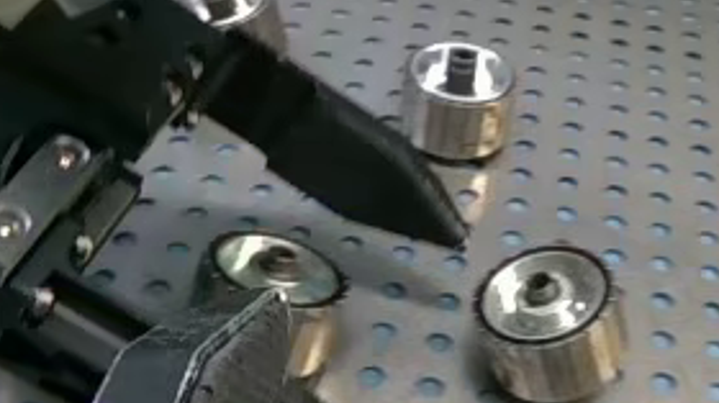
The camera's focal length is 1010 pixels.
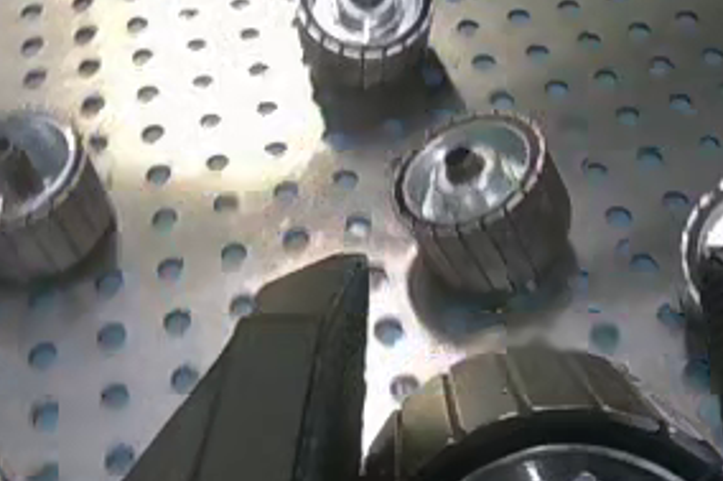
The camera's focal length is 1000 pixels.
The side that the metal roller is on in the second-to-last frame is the right.
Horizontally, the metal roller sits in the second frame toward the right.
